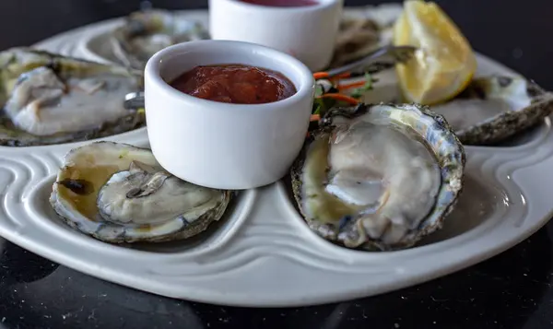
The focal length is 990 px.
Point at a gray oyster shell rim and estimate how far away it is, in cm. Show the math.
Pixel: (123, 229)
Edge pixels: (51, 205), (220, 218)
Span in the image = √((220 - 51)² + (218 - 205)²) = 169 px
True span ≈ 6.2 cm
Distance from the camera = focal length · true span / span in the image = 990 · 6.2 / 169 = 36.3 cm
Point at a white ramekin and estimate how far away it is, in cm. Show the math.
Pixel: (224, 124)
Edge pixels: (145, 100), (305, 134)
Span in the image = √((305 - 145)² + (134 - 100)²) = 164 px
True span ≈ 6.1 cm
Distance from the camera = focal length · true span / span in the image = 990 · 6.1 / 164 = 36.8 cm
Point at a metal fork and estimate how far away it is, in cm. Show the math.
Pixel: (358, 65)
Edge pixels: (123, 104), (414, 52)
Span in the image = √((414 - 123)² + (104 - 52)²) = 296 px
True span ≈ 14.3 cm
Distance from the camera = focal length · true span / span in the image = 990 · 14.3 / 296 = 47.8 cm
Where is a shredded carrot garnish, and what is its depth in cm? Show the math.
Pixel: (341, 98)
Edge pixels: (321, 95), (358, 101)
Span in the image = √((358 - 321)² + (101 - 95)²) = 37 px
True span ≈ 1.7 cm
Distance from the camera = focal length · true span / span in the image = 990 · 1.7 / 37 = 45.5 cm
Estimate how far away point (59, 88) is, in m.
0.440
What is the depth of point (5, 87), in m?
0.445
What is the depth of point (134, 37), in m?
0.536
